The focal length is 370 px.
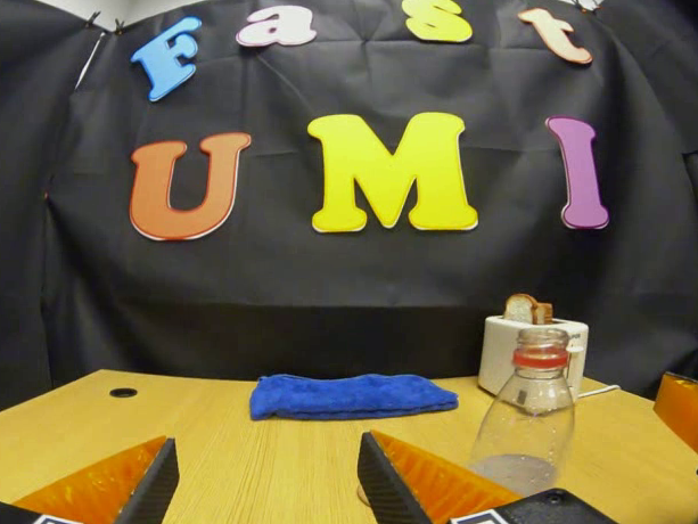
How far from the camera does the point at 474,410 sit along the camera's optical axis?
1.668ft

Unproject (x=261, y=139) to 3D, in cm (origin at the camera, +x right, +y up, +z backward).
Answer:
(-18.5, 31.9, -75.9)

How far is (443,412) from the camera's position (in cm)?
50.7

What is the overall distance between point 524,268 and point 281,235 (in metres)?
0.501

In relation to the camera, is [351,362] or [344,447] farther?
[351,362]

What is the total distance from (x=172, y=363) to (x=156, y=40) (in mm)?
1120

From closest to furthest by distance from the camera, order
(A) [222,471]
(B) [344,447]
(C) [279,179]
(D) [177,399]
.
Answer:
(A) [222,471], (B) [344,447], (D) [177,399], (C) [279,179]

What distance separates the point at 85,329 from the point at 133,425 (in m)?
0.472

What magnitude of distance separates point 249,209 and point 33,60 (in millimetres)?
892

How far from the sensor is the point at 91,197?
0.720m

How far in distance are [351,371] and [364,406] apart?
174 mm

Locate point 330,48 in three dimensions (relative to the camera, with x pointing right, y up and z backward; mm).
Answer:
(-12, 624, -779)

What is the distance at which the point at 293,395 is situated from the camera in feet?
1.715

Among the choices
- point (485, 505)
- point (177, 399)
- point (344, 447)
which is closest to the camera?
point (485, 505)

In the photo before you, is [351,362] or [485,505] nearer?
[485,505]

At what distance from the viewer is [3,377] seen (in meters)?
0.489

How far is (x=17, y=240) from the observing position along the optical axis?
59.2 cm

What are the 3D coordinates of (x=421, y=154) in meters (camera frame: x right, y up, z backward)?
(0.159, 0.252, -0.714)

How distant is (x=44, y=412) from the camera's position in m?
0.340

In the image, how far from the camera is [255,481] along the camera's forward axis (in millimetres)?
290

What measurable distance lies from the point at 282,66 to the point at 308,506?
0.977 metres

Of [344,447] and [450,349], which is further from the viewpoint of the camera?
[450,349]

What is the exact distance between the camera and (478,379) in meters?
0.629
